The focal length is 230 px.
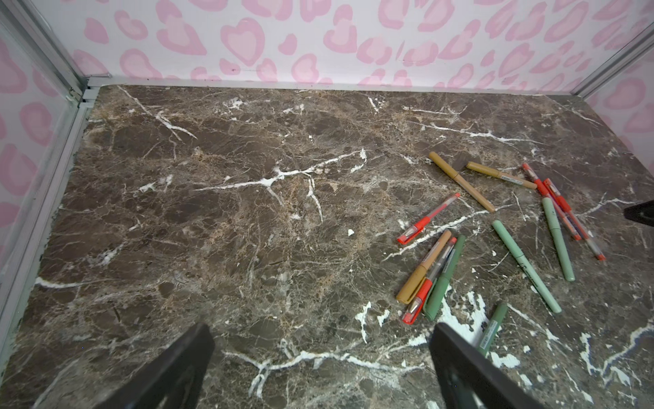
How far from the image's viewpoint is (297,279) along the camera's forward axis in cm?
29.3

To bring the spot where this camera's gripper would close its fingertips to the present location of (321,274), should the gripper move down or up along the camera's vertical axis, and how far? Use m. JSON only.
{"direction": "down", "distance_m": 0.035}

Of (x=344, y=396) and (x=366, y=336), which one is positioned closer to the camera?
(x=344, y=396)

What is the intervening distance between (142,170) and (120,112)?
115 mm

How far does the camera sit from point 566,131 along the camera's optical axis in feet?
1.75

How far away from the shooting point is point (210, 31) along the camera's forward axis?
15.09 inches

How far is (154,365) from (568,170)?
2.321ft

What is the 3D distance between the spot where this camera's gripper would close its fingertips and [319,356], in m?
0.20

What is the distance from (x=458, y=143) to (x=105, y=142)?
23.81 inches

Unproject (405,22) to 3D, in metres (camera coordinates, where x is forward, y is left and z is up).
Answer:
(0.426, -0.163, 0.316)

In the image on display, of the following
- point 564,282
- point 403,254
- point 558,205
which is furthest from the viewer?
point 558,205

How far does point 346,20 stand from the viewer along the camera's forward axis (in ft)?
1.33

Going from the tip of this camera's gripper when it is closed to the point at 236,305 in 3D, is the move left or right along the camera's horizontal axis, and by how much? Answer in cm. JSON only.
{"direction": "left", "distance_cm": 9.5}

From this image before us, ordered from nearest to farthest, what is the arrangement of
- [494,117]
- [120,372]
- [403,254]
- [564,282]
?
[120,372]
[403,254]
[564,282]
[494,117]

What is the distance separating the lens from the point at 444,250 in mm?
341

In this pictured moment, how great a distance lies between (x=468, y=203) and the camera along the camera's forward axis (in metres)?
0.39

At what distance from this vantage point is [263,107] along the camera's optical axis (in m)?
0.41

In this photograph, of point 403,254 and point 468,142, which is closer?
point 403,254

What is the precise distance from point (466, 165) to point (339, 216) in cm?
27.1

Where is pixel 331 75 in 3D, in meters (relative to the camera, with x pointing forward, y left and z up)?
(0.487, -0.028, 0.256)

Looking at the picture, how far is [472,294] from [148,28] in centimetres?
62.1

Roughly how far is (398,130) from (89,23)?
525mm

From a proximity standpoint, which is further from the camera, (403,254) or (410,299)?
(403,254)

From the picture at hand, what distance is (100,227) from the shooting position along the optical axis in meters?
0.28

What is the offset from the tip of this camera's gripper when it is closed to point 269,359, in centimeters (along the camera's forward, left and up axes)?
(15.7, 5.3, -10.8)

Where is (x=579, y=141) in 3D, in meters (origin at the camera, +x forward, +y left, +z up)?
(0.524, -0.600, 0.133)

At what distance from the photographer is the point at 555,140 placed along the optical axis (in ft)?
1.68
